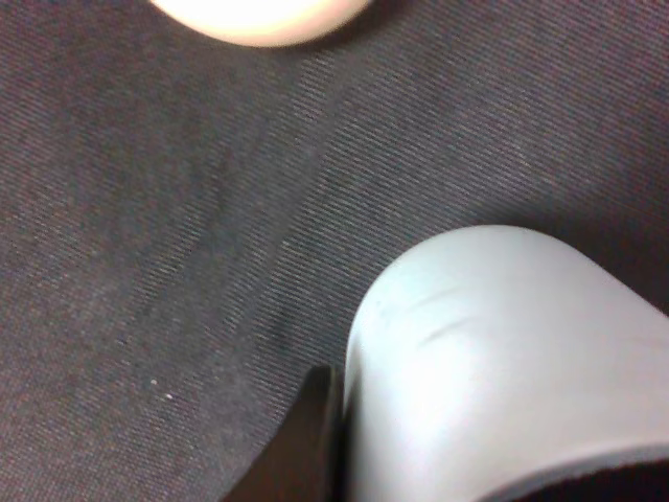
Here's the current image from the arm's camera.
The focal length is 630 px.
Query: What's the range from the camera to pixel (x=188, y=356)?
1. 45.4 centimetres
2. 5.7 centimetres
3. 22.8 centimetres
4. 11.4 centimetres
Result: 3
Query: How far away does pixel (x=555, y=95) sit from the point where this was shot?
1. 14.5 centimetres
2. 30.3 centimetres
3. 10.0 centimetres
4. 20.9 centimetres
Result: 4
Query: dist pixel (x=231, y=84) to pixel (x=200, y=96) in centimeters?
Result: 1.1 centimetres
